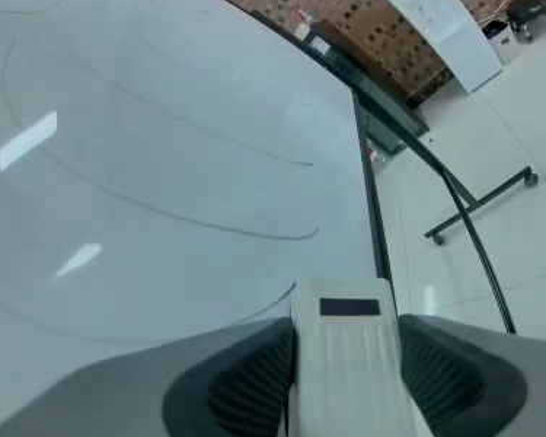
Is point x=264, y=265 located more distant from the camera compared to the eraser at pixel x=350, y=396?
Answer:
Yes.
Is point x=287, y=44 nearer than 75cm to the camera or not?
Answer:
Yes.
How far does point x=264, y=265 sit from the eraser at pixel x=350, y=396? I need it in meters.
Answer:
A string stretched from the eraser at pixel x=350, y=396 to point x=264, y=265 would measure 0.084m.
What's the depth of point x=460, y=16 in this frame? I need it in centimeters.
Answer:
From where the picture was taken, point x=460, y=16 is about 64.1cm away.
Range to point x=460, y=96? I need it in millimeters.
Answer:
In camera coordinates, point x=460, y=96 has a depth of 1054mm.
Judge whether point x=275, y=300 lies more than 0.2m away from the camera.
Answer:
No.
